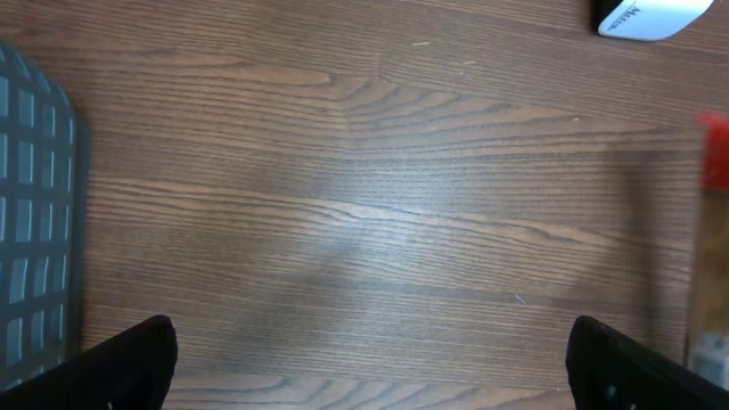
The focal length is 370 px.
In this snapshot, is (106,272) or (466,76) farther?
(466,76)

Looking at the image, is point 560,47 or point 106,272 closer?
point 106,272

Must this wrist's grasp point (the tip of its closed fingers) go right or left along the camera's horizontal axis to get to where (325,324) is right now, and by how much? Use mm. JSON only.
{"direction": "left", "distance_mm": 38}

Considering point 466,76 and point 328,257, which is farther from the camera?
point 466,76

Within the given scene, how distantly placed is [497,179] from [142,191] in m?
0.33

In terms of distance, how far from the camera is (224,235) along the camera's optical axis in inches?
13.19

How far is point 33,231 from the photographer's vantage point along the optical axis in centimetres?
24.2

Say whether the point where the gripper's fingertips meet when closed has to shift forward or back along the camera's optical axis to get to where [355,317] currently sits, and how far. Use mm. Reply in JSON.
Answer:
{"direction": "forward", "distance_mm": 248}

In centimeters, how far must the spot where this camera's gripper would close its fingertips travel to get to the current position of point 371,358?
26.9

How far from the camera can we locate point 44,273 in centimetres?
25.6

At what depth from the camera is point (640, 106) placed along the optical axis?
0.40 m

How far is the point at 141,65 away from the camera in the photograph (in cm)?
33.8

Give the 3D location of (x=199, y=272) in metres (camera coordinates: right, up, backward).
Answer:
(-0.150, -0.059, -0.330)

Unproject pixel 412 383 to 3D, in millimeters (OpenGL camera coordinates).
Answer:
(42, -165, -345)

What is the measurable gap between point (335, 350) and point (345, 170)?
167mm

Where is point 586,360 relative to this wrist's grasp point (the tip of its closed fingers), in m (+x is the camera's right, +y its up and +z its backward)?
(0.050, -0.001, 0.012)

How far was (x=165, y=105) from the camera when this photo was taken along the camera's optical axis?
0.34 metres

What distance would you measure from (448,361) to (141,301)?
28.4cm

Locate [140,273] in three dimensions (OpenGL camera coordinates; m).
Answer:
(-0.200, -0.059, -0.324)

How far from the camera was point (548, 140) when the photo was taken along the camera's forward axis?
381 mm

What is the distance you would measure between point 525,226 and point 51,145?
1.329 feet

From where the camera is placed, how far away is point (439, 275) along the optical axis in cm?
35.6

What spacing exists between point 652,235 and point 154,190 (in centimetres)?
49.7

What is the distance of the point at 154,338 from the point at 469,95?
0.36 metres

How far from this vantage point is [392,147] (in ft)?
1.18
